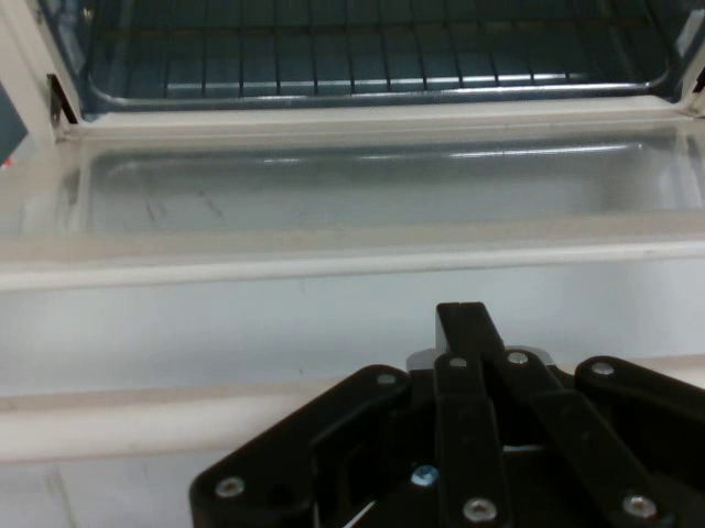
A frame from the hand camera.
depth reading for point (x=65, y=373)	38.4 centimetres.
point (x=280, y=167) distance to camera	46.5 centimetres.
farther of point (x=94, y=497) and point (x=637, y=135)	Point (x=637, y=135).
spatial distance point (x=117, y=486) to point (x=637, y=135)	39.5 centimetres.
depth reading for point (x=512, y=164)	45.9 centimetres.
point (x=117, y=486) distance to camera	35.1 centimetres.
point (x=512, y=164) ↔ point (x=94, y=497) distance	32.8 centimetres.
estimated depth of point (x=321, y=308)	41.1 centimetres.
